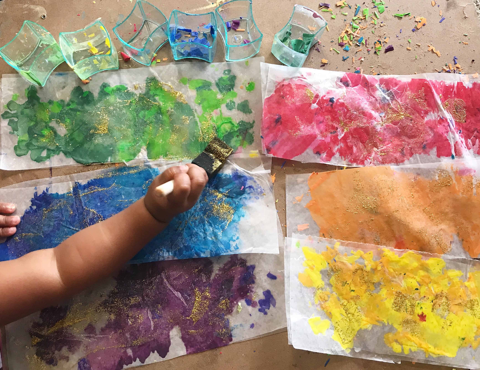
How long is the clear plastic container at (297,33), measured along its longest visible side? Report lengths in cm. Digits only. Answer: 6.1
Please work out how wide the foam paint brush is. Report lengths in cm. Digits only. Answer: 2.5
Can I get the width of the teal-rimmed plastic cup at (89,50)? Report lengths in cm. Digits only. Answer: 6.1
